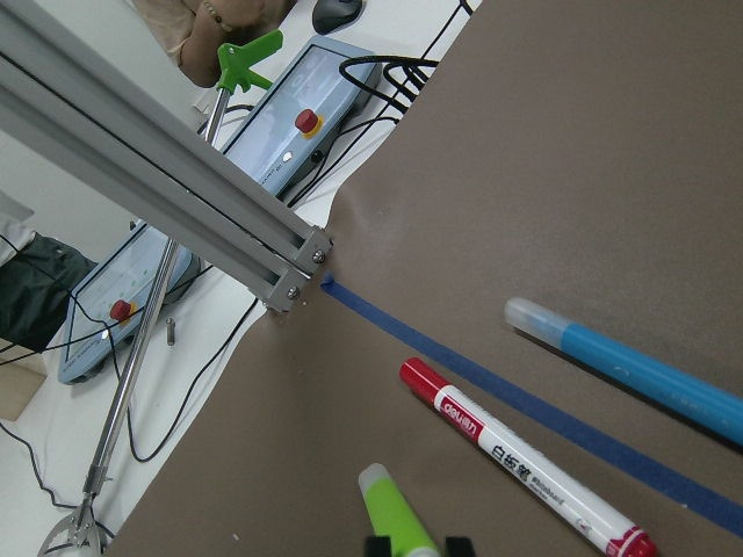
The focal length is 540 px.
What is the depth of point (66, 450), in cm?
74.0
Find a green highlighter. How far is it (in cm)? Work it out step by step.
Pixel: (392, 516)
Edge pixels: (374, 530), (409, 508)
Size in the image = √((409 - 374)² + (530 - 508)²) = 41 px
Real size ≈ 1.6 cm
Depth = focal length · real size / size in the image = 540 · 1.6 / 41 = 21.1 cm
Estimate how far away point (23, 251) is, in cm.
122.8
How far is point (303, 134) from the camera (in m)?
0.693
